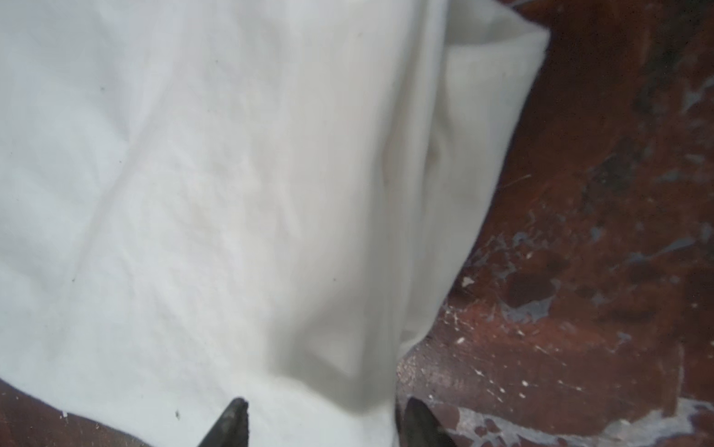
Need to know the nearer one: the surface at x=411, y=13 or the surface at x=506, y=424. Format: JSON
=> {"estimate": "surface at x=411, y=13"}
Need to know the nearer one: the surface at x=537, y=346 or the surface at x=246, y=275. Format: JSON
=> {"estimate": "surface at x=246, y=275"}
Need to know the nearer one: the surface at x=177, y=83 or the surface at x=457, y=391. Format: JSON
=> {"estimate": "surface at x=177, y=83"}
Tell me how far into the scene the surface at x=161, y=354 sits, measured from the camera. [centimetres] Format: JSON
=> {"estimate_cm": 11.1}
